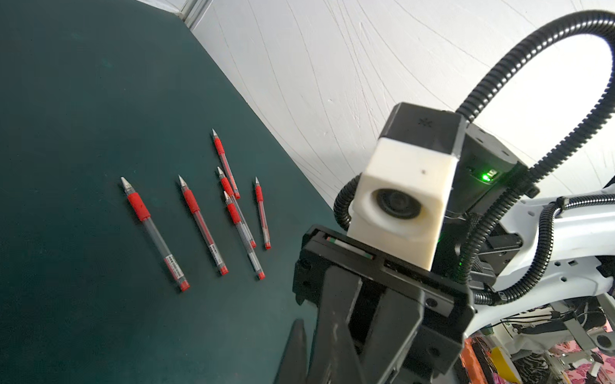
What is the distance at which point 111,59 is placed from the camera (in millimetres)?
382

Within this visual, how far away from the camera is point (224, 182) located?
1.323 feet

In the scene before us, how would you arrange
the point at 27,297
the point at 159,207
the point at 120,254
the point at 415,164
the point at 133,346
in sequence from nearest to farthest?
the point at 415,164 → the point at 27,297 → the point at 133,346 → the point at 120,254 → the point at 159,207

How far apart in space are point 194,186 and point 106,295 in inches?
6.58

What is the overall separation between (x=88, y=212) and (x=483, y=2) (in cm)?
70.8

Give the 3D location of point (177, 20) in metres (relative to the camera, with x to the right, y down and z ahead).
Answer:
(-0.302, -0.375, 0.609)

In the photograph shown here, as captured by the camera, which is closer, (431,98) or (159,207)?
(159,207)

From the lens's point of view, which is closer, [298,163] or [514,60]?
[514,60]

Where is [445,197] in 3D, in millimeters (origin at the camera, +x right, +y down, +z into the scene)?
(56, 2, 103)

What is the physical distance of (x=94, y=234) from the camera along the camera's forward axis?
243 mm

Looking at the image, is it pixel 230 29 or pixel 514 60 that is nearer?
pixel 514 60

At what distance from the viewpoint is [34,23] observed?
12.54 inches

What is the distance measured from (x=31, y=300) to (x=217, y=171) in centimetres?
25.7

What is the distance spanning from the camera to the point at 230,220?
1.247ft

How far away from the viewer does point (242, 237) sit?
376 mm

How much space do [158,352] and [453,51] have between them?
2.197 ft

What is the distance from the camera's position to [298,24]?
24.07 inches

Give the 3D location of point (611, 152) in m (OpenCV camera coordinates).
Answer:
(0.618, -0.075, 0.507)

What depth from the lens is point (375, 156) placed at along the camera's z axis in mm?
117

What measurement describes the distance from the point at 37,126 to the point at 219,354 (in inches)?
10.84

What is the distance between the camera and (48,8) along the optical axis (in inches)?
13.68

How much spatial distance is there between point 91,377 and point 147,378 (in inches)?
1.50

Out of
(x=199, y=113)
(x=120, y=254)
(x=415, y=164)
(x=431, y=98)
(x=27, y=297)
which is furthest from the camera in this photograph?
(x=431, y=98)
